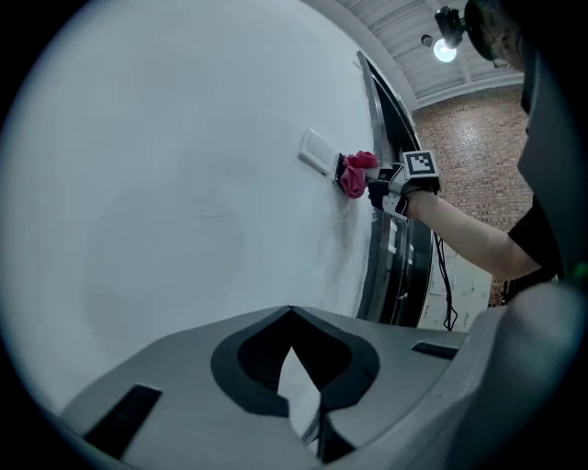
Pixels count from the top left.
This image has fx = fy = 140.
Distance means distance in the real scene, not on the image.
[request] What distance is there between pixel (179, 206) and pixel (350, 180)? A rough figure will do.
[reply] roughly 13 inches
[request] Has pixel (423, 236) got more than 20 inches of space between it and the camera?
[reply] yes
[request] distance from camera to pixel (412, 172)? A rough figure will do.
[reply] roughly 8 inches
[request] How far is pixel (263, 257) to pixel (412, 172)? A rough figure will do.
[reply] roughly 12 inches
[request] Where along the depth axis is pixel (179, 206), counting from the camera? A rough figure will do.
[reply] roughly 6 inches
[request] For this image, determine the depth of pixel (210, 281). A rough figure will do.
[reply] roughly 7 inches
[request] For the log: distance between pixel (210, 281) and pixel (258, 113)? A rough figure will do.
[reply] roughly 12 inches
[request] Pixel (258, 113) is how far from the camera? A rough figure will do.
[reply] roughly 8 inches
